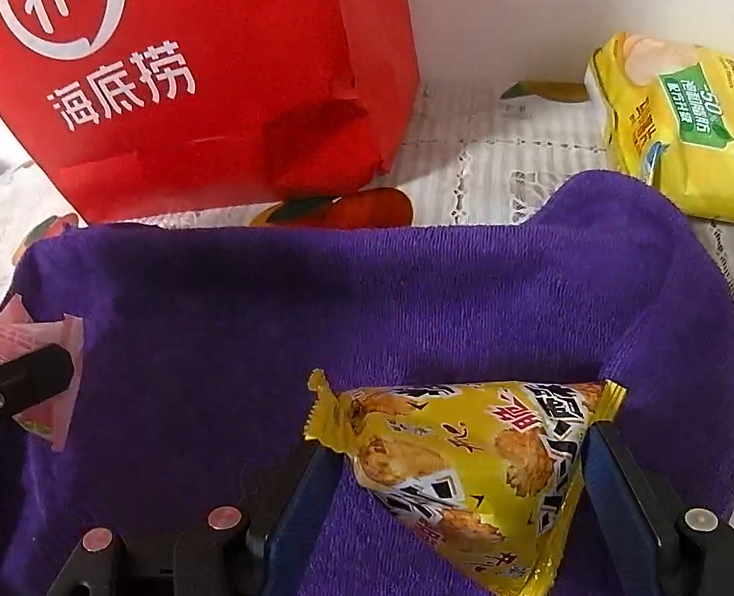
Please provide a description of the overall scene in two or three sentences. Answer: A robotic gripper is positioned around a yellow, roughly triangular snack packet resting on a purple cloth. Behind it stand a red bag or box with white Chinese lettering and another yellow package, both on a patterned tablecloth. A small pink wrapped item is also visible at the left edge, beside a dark gripper-like part.
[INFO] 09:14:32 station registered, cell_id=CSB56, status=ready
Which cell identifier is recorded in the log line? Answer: CSB56
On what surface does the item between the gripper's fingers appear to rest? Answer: A purple cloth.
how far away is the yellow triangular snack pack at pixel [469, 474] from the camera in this shot
In centimeters, please. Answer in JSON. Answer: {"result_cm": 8.9}
Depth of point [721, 191] from the viewer (centimeters)? Answer in JSON. Answer: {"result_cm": 14.0}
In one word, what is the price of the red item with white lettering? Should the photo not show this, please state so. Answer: Unknown
